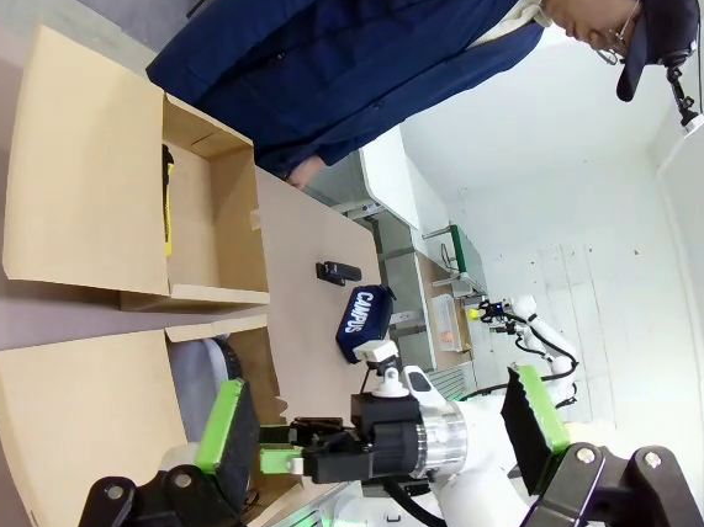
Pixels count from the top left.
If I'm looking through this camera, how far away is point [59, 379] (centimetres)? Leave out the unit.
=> 27.9
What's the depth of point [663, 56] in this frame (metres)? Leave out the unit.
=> 0.502
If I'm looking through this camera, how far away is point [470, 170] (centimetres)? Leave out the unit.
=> 351.1
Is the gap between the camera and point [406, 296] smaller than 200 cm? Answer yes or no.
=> no
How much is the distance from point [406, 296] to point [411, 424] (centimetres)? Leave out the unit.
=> 267.8
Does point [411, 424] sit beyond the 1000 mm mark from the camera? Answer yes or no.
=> no
